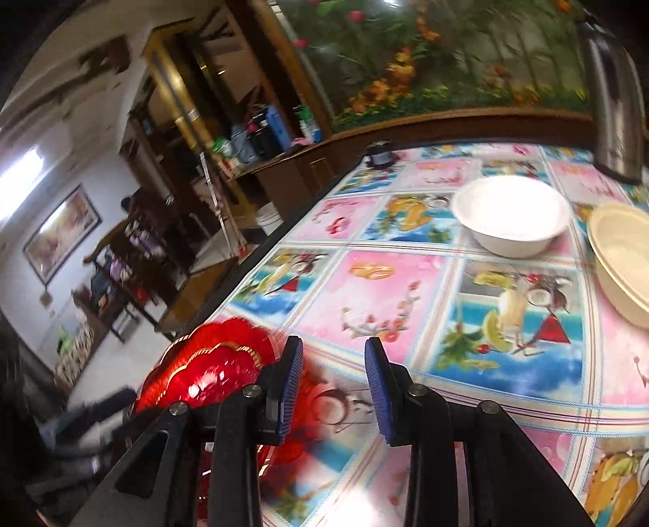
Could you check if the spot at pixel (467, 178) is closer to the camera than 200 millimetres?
no
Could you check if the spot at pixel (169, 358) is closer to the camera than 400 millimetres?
yes
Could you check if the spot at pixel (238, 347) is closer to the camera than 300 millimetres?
yes
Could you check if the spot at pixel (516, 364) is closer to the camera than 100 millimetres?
no
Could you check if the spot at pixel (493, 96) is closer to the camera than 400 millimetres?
no
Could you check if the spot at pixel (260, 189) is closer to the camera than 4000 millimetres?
yes
